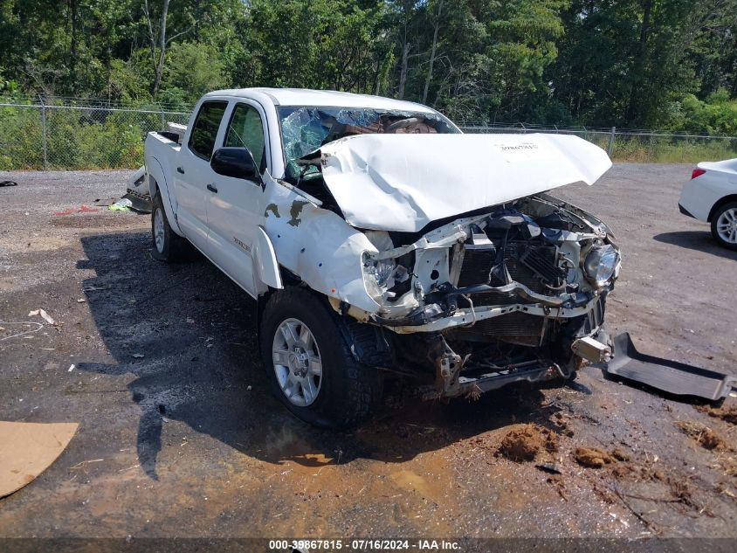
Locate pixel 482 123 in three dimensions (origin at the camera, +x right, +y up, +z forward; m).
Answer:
(5.01, 6.72, 28.09)

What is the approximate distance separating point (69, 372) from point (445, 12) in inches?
1025

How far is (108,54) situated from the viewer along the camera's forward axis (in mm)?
25852

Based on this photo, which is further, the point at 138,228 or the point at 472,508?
the point at 138,228

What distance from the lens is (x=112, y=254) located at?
7.82 meters

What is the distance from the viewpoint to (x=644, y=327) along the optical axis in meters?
6.33

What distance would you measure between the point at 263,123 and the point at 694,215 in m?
8.29

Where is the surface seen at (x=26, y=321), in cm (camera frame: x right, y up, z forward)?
(-302, -39, 565)

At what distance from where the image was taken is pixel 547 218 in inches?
173

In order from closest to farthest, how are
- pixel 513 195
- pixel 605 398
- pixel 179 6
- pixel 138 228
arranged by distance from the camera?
pixel 513 195
pixel 605 398
pixel 138 228
pixel 179 6

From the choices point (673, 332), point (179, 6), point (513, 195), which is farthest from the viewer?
point (179, 6)

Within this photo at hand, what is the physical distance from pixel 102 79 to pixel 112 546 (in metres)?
26.1

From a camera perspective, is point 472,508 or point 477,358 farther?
point 477,358

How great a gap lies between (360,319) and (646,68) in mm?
38103

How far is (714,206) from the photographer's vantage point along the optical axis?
1025 centimetres

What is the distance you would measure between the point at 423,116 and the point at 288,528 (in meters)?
3.85

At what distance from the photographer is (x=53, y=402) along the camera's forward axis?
435cm

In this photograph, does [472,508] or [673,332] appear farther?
[673,332]

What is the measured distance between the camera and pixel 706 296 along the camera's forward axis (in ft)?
24.5

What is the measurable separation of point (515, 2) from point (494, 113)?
16.9 feet

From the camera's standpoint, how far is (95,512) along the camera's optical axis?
3.27 metres

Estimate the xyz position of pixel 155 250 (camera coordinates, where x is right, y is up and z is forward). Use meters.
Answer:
(-2.55, 0.31, 7.66)

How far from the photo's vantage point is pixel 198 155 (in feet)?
19.5
